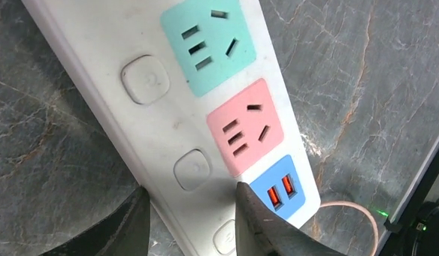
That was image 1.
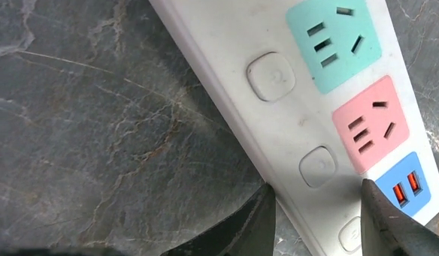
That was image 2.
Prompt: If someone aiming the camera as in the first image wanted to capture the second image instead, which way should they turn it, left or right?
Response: left

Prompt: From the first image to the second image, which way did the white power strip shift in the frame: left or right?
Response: right

